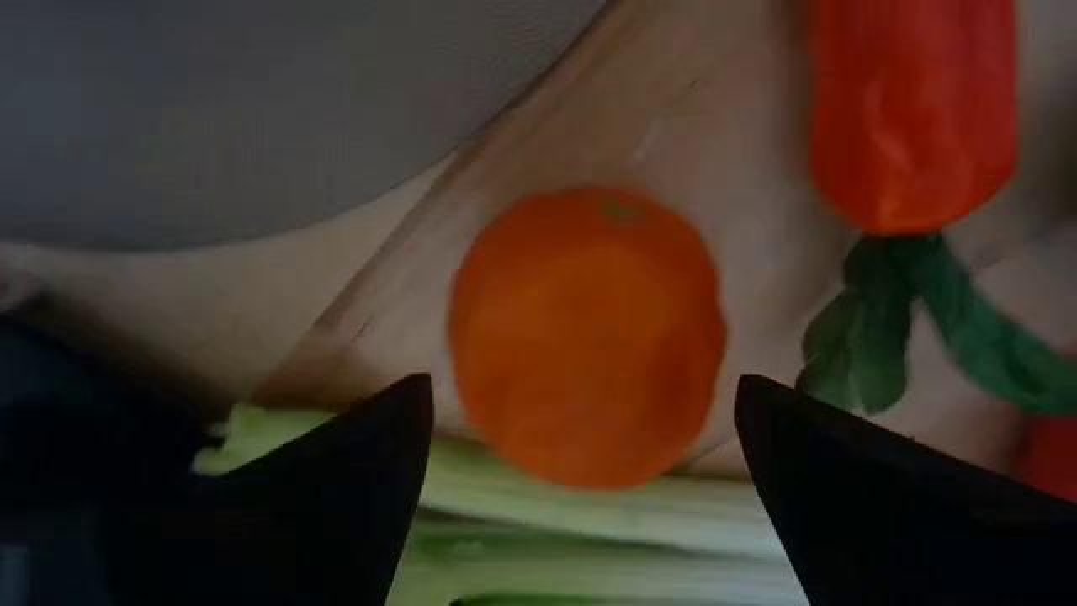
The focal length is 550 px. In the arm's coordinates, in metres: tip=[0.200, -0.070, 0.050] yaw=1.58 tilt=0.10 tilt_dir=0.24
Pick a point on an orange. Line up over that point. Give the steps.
Orange: at (586, 330)
Where the gripper would land: (588, 379)
Error right in the picture ≈ -0.001 m
Error up in the picture ≈ 0.011 m
Picture right, in the arm's axes = (cos(yaw), sin(yaw)) = (cos(1.58), sin(1.58)) = (-0.009, 1.000)
Picture up, in the arm's axes = (-sin(yaw), cos(yaw)) = (-1.000, -0.009)
Move = error right × picture right + error up × picture up = -0.001 × (-0.009, 1.000) + 0.011 × (-1.000, -0.009) = (-0.011, -0.001) m
Target = tip + move = (0.200, -0.070) + (-0.011, -0.001) = (0.189, -0.071) m
Distance to move = √((-0.011)² + (-0.001)²) = 0.011 m
Already lined up (within 0.02 m)? 0.011 < 0.02, so yes
